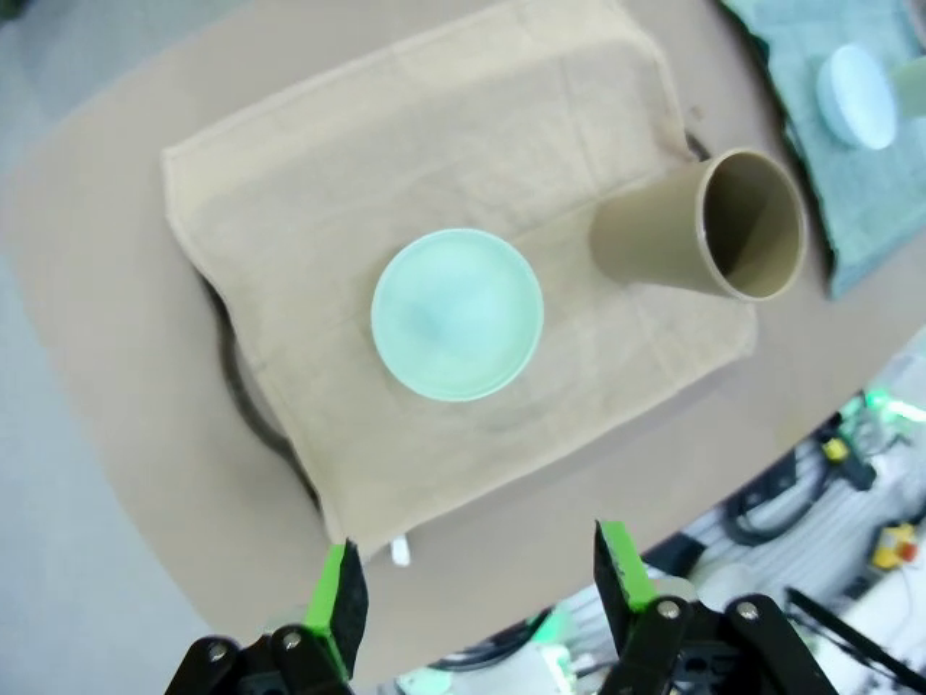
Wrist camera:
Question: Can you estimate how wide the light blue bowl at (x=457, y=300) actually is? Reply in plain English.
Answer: It's about 12.0 cm across.

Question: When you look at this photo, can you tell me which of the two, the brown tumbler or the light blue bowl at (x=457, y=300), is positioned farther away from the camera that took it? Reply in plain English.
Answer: The more distant is the light blue bowl.

